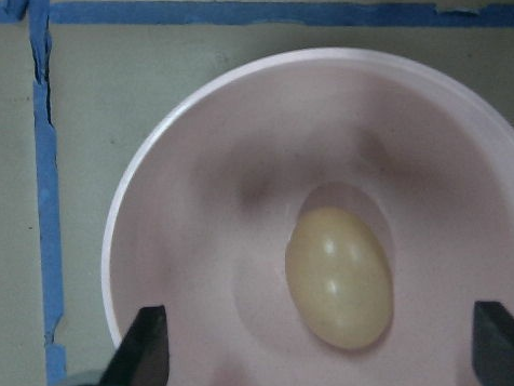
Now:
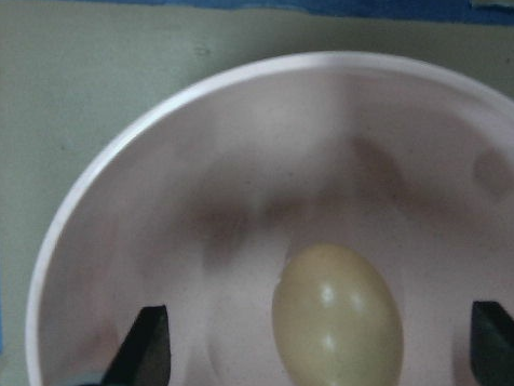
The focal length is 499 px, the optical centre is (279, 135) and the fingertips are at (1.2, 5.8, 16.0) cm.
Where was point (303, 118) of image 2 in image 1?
[305, 106]
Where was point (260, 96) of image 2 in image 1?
[269, 89]
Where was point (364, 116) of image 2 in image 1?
[353, 102]
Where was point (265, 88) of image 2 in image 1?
[272, 82]
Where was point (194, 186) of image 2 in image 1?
[219, 167]
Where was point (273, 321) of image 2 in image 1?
[287, 274]
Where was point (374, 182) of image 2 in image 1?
[364, 157]
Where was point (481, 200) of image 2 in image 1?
[450, 170]
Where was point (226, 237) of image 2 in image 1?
[246, 207]
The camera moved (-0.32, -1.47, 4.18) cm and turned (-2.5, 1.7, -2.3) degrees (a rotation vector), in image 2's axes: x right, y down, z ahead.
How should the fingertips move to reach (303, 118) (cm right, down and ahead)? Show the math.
In image 1: (305, 106)
Lens distortion: small
Without the rotation = (305, 106) rotated by (2.5, -1.7, 2.3) degrees = (292, 85)
Parallax in y = 85 - 118 = -33 px
Pixels from centre = 85 - 135 = -50 px
Depth = (focal length · move down - pixels from centre · move ahead) / parallax = (499 · (-1.47) - (-50) · 4.18) / (-33) = (-733.53 - (-209)) / (-33) = -524.53 / (-33) = 15.9 cm
Right of the camera = (x - centre x) · depth / focal length = (303 - 279) · 15.9 / 499 = 0.8 cm
Down from the camera = (y - centre y) · depth / focal length = (118 - 135) · 15.9 / 499 = -0.5 cm
Offset = (right, down, depth) - fingertips = (0.8, -0.5, 15.9) - (1.2, 5.8, 16.0) = (-0.4, -6.3, -0.1) cm
If I closed now, would that point be between the fingertips? no
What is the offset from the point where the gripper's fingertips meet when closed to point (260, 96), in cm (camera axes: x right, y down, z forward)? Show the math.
In image 1: (269, 89)
Lens distortion: small
Without the rotation = (269, 89) rotated by (2.5, -1.7, 2.3) degrees = (256, 66)
Parallax in y = 66 - 96 = -30 px
Pixels from centre = 66 - 135 = -69 px
Depth = (focal length · move down - pixels from centre · move ahead) / parallax = (499 · (-1.47) - (-69) · 4.18) / (-30) = (-733.53 - (-288.42)) / (-30) = -445.11 / (-30) = 14.8 cm
Right of the camera = (x - centre x) · depth / focal length = (260 - 279) · 14.8 / 499 = -0.6 cm
Down from the camera = (y - centre y) · depth / focal length = (96 - 135) · 14.8 / 499 = -1.2 cm
Offset = (right, down, depth) - fingertips = (-0.6, -1.2, 14.8) - (1.2, 5.8, 16.0) = (-1.8, -7.0, -1.2) cm
If I closed now, would that point be between the fingertips? no
